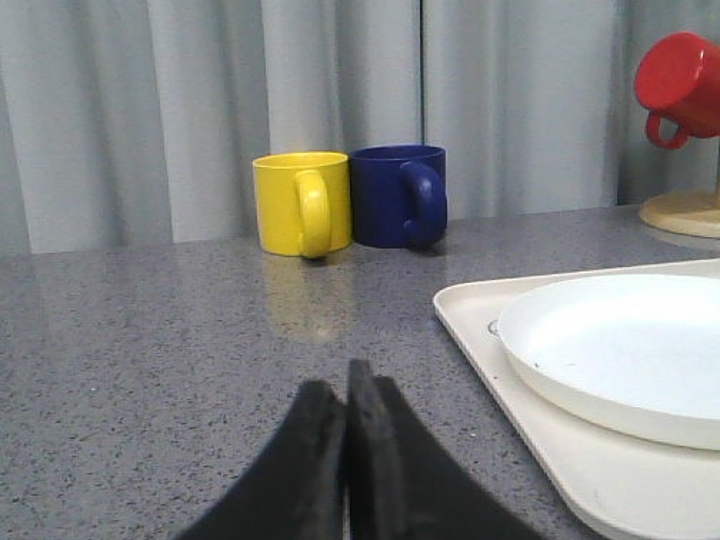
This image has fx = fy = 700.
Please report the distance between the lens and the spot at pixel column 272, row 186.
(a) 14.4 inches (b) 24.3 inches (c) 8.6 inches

b

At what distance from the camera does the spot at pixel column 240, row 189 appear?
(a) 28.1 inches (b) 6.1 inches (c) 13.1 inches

a

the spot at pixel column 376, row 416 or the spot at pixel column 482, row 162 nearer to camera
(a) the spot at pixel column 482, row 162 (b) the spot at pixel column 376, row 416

b

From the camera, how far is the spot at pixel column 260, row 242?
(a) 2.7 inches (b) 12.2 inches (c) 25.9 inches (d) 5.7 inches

c

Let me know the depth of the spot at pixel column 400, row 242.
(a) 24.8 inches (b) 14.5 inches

a

